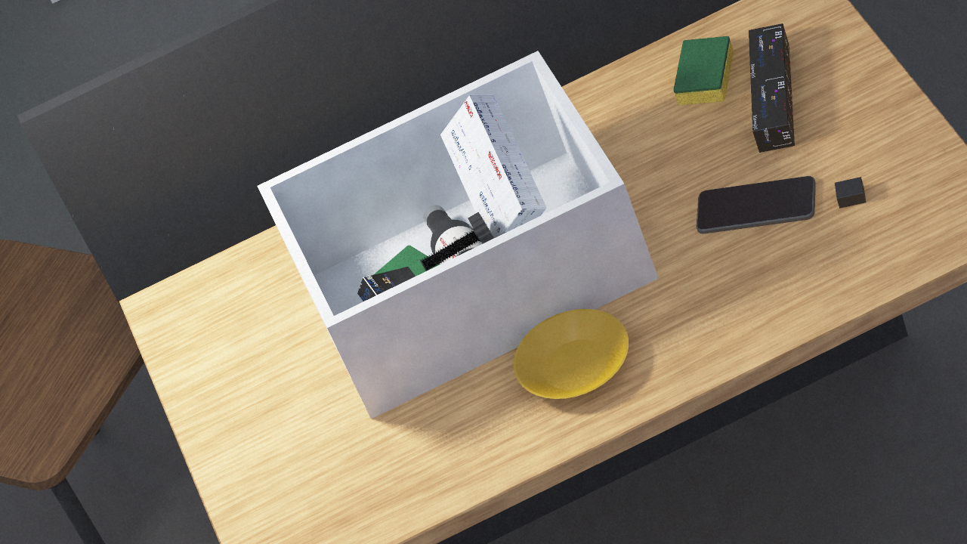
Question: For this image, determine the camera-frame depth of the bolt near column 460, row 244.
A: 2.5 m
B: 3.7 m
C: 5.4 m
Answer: B

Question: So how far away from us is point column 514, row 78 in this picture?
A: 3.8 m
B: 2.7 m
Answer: A

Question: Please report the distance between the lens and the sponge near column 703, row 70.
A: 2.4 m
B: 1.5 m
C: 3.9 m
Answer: C

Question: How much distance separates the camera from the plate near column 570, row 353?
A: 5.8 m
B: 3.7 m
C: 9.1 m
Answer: B

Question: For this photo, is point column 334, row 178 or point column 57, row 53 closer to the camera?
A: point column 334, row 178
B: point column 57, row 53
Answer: A

